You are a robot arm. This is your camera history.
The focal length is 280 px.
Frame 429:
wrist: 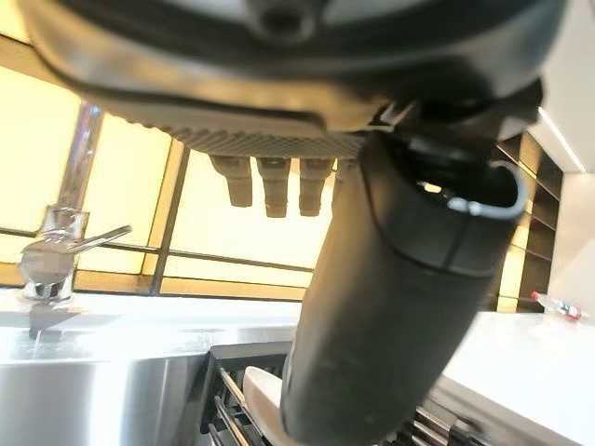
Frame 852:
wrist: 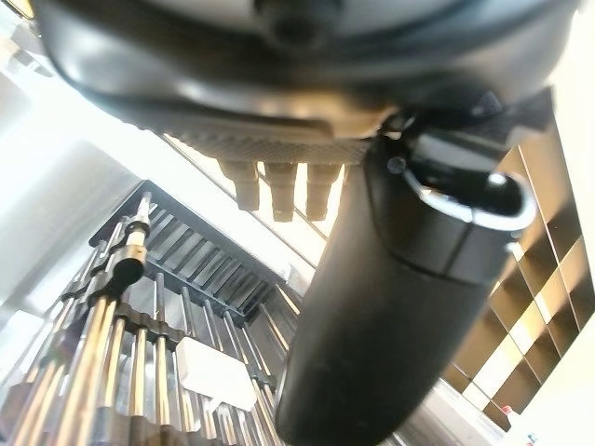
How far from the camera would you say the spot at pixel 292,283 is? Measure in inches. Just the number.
16.0

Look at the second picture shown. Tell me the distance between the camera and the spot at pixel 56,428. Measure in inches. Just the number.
3.3

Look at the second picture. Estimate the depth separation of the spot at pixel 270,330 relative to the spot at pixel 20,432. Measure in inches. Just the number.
9.7

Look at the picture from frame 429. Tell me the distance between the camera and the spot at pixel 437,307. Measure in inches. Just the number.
2.3

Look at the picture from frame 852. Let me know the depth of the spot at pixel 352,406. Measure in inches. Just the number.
2.7

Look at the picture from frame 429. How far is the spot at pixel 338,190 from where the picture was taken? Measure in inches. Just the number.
2.7

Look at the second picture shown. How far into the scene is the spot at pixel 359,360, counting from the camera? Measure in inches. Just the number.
2.4

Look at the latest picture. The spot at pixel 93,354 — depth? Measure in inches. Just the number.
4.2

